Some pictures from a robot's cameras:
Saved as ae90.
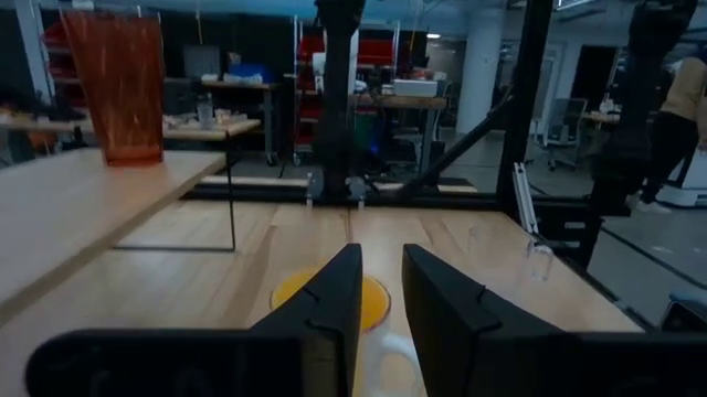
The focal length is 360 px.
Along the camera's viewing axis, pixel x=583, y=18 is 4.26 meters out.
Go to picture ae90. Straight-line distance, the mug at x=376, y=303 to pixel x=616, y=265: 2.74 meters.
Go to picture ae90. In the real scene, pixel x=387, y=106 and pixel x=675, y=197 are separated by 3.33 meters, point to point.
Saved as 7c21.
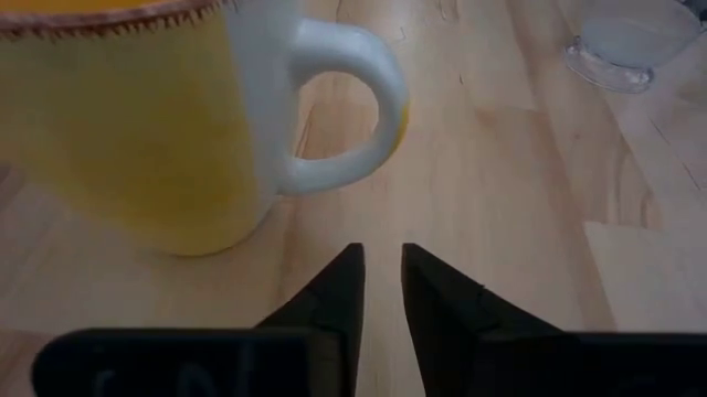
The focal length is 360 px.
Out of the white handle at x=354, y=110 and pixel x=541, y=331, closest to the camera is pixel x=541, y=331.
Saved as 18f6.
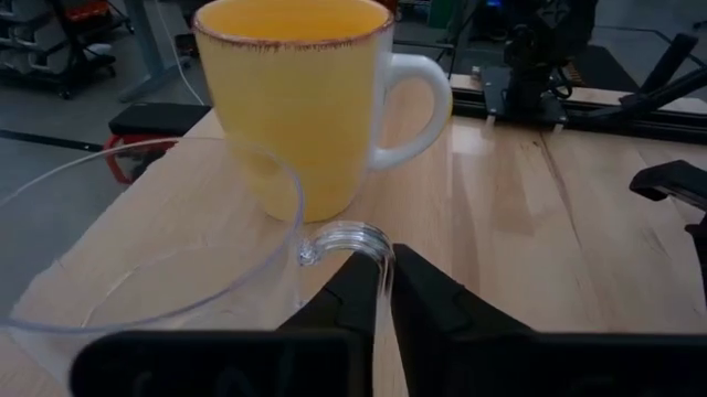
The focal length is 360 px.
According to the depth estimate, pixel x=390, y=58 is 0.16 meters from the camera.
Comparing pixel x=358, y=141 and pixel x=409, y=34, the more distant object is pixel x=409, y=34.
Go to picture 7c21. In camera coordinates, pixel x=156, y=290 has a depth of 0.14 meters.
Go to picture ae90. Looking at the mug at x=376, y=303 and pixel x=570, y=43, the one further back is pixel x=570, y=43.
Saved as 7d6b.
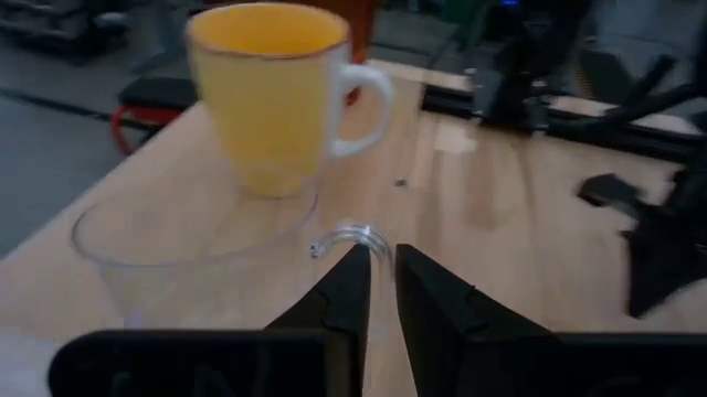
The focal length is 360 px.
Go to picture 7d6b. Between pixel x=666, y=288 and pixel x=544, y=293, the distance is 0.11 meters.
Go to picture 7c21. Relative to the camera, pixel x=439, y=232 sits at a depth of 0.17 meters.
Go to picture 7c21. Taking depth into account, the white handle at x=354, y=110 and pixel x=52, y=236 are 0.15 meters apart.
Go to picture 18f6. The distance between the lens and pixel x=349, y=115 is 0.15 meters.
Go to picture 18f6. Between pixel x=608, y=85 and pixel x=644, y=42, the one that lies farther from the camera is pixel x=644, y=42.
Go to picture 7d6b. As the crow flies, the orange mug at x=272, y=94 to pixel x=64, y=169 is 1.99 meters.
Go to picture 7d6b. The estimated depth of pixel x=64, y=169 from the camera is 1.66 meters.
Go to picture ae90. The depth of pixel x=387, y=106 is 2.27 meters.
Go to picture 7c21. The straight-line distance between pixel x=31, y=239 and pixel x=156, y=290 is 0.06 meters.
